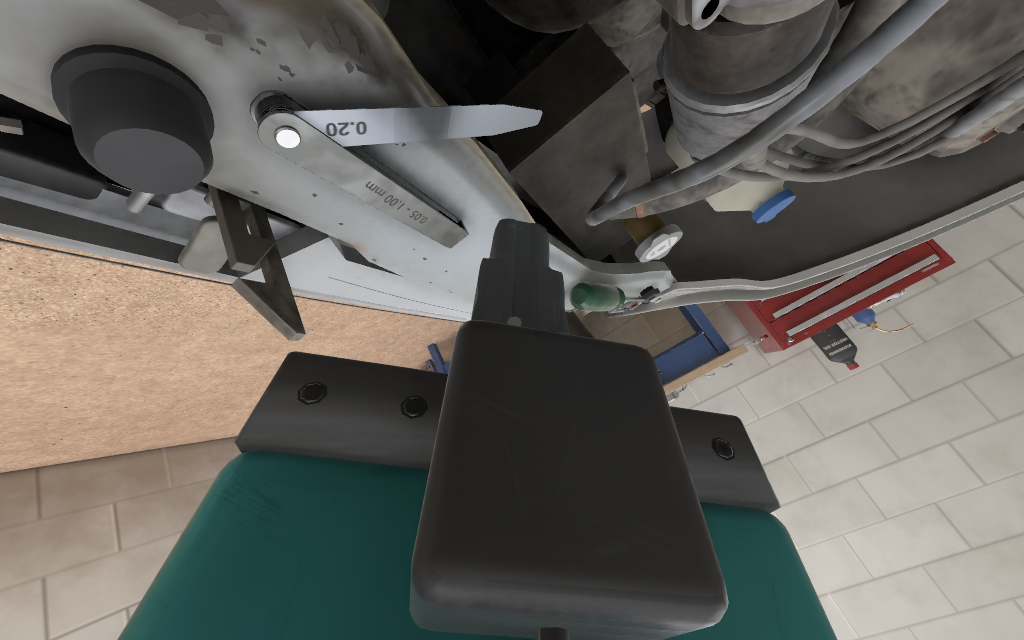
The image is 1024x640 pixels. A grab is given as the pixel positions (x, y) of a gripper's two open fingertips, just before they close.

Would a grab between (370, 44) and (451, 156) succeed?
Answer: Yes

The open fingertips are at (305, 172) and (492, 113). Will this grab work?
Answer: No

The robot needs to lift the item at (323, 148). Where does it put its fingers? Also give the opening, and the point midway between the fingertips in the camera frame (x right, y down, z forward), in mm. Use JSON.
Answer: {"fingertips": [[354, 213], [528, 56]], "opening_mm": 90, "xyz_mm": [-30, -69, 145]}

